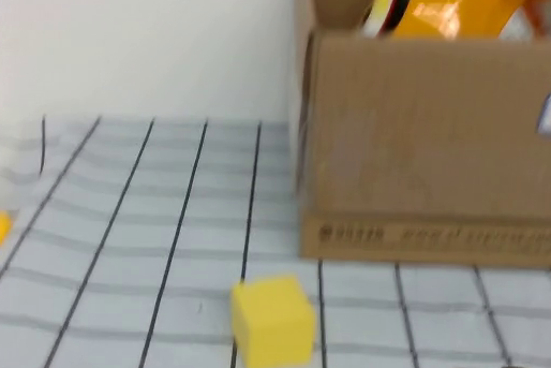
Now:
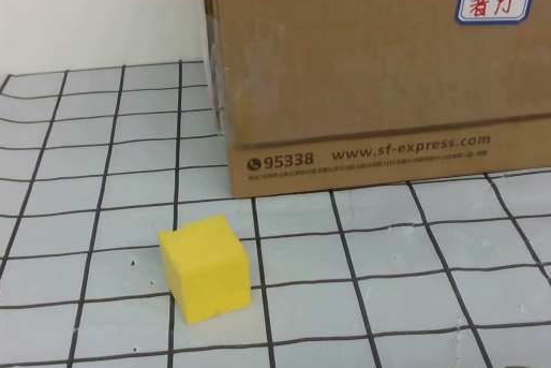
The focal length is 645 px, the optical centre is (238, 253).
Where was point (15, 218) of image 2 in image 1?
[96, 248]
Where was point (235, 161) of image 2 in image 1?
[308, 225]
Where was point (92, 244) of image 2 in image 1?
[164, 282]
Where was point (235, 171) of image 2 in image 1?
[306, 233]
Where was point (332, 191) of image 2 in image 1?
[398, 264]
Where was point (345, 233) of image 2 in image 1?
[408, 306]
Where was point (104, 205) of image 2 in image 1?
[178, 247]
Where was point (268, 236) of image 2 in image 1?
[332, 298]
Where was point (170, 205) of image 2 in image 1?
[240, 255]
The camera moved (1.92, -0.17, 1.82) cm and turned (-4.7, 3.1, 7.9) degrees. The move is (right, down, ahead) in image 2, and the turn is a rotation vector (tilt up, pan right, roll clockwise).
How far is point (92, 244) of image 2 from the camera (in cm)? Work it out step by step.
Match in image 1: (164, 282)
Lens distortion: small
Corrected for the turn = (164, 282) rotated by (4.7, -3.1, -7.9) degrees = (130, 242)
Shift in x = 130 - 92 = 38 px
Pixels from centre = 130 - 238 = -108 px
Depth = (focal length · move right - pixels from centre · move ahead) / shift = (645 · 1.92 - (-108) · 1.82) / 38 = (1238.4 - (-196.56)) / 38 = 1434.96 / 38 = 37.8 cm
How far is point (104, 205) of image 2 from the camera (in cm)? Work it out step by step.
Match in image 1: (178, 247)
Lens distortion: small
Corrected for the turn = (178, 247) rotated by (4.7, -3.1, -7.9) degrees = (138, 205)
Shift in x = 138 - 104 = 34 px
Pixels from centre = 138 - 238 = -100 px
Depth = (focal length · move right - pixels from centre · move ahead) / shift = (645 · 1.92 - (-100) · 1.82) / 34 = (1238.4 - (-182)) / 34 = 1420.4 / 34 = 41.8 cm
